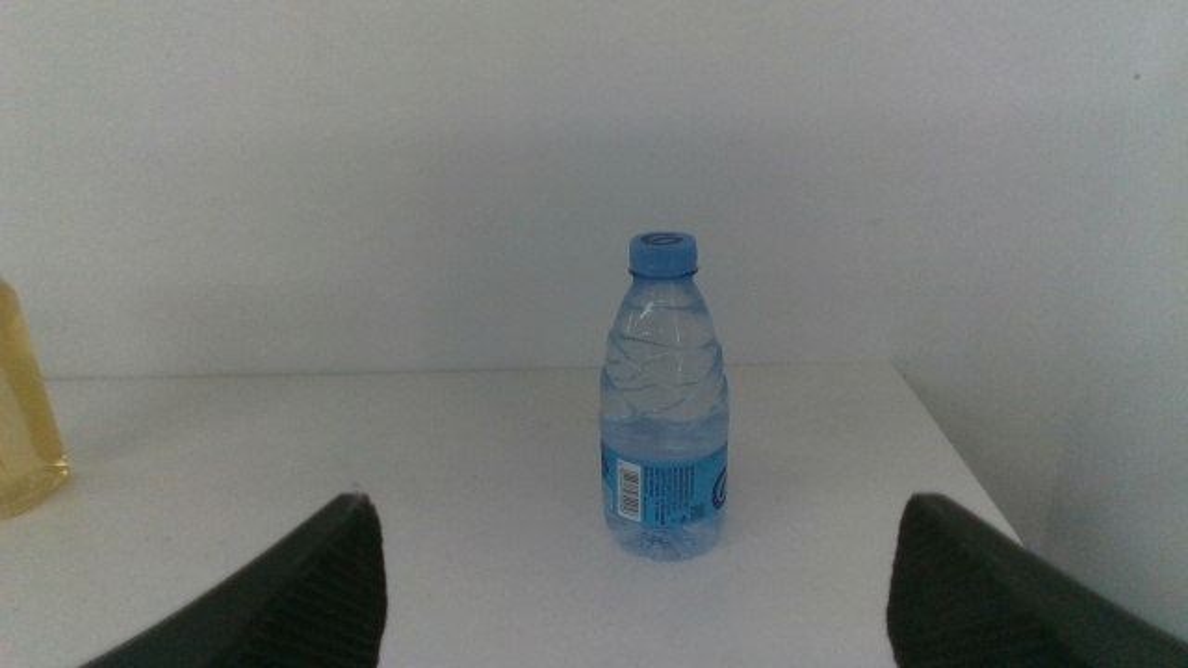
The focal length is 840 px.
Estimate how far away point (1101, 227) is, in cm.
58.5
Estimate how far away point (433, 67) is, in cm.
55.6
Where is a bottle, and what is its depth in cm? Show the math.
Pixel: (665, 405)
Opposite edges: (664, 232), (664, 559)
Size in the image = 559 − 232 = 327 px
Actual size ≈ 16.2 cm
Distance = focal length × actual size / size in the image = 840 × 16.2 / 327 = 41.6 cm
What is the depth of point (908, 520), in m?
0.11
